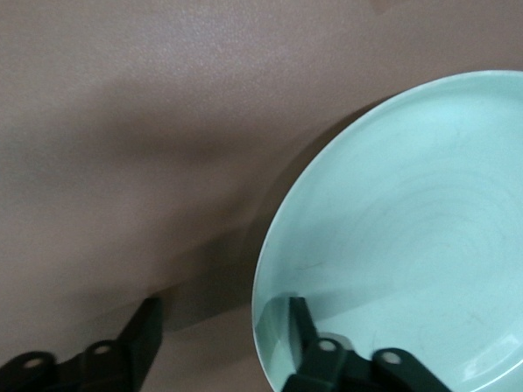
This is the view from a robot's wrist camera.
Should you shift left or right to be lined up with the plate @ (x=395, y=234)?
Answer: Right!
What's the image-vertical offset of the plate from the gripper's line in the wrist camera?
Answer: Target offset 4.1 cm up.
